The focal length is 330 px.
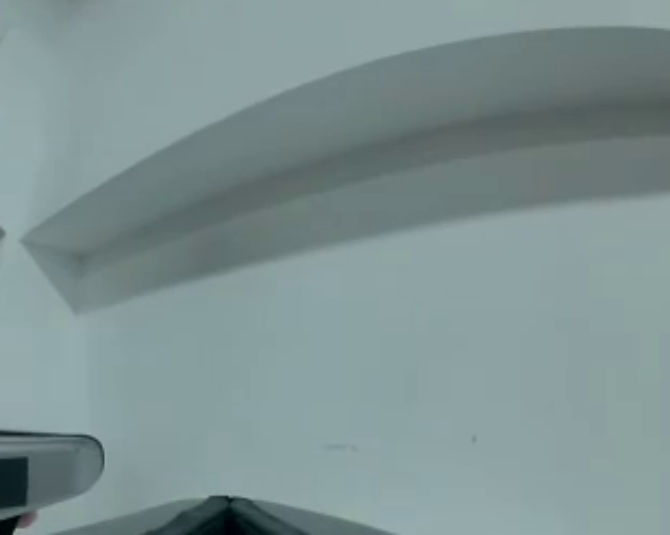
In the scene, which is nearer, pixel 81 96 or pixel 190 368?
pixel 190 368

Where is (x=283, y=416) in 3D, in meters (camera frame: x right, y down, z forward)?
(-0.065, 0.207, 0.426)

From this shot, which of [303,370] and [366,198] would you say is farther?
[366,198]

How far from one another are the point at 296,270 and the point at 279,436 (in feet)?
0.796

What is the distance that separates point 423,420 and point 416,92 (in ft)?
1.365

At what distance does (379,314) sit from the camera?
44.5 centimetres

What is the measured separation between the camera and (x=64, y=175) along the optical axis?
1.594 feet

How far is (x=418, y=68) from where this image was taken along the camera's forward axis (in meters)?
0.395

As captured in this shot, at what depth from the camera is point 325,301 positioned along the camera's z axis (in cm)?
46.6

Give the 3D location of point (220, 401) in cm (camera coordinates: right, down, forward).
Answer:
(-16.9, 20.3, 45.1)

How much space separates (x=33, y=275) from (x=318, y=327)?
0.603 metres

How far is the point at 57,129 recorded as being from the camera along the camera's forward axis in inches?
21.65

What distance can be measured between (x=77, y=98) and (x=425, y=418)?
2.928 ft

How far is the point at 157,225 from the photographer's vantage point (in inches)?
23.08

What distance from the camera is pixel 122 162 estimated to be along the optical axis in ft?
1.447

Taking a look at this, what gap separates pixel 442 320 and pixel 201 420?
385mm

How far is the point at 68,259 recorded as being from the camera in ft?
1.947

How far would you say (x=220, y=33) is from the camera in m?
0.478

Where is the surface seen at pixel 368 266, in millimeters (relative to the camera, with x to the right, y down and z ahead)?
(47, -2, 469)

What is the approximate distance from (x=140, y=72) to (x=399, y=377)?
66.9 centimetres

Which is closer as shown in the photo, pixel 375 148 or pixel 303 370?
pixel 303 370
